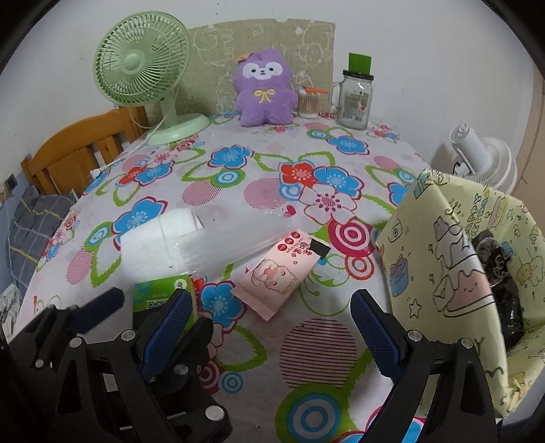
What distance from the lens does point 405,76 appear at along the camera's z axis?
1.298ft

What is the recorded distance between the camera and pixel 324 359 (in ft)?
0.43

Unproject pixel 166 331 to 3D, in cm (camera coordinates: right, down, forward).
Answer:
(-4.7, 4.4, 7.9)

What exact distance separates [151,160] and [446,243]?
45.5 cm

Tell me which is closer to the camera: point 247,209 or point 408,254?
point 408,254

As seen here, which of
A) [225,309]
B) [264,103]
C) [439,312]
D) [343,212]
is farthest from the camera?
[264,103]

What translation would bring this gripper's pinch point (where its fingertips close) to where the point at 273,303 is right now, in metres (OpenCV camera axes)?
(0.001, 0.018, 0.027)

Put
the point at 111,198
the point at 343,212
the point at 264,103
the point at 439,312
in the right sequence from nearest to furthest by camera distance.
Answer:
the point at 439,312, the point at 343,212, the point at 111,198, the point at 264,103

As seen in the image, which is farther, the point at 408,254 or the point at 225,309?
the point at 225,309

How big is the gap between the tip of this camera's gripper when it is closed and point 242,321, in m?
0.05

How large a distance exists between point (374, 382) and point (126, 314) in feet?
0.72

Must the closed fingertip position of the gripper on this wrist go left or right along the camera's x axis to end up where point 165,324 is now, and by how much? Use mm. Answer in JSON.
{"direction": "left", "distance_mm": 48}

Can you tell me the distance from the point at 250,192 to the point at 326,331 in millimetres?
186

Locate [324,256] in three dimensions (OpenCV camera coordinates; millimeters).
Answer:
(49, 20, 187)

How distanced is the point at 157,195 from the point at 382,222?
30.1 cm

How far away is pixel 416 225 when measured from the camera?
0.387 ft

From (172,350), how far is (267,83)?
1.595 feet

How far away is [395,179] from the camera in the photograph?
281 millimetres

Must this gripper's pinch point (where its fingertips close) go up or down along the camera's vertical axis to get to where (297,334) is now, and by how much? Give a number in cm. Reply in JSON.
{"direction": "down", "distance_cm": 4.0}

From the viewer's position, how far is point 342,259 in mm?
189

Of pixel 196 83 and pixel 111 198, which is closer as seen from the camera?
pixel 111 198

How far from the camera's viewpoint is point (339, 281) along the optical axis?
17.3 cm

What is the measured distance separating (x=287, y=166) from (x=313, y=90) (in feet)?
0.87

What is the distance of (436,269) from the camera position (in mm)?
93

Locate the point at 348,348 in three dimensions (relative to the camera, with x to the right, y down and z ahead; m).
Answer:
(0.059, 0.087, 0.134)

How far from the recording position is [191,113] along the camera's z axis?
0.49m

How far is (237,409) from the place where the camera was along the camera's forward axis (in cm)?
10.6
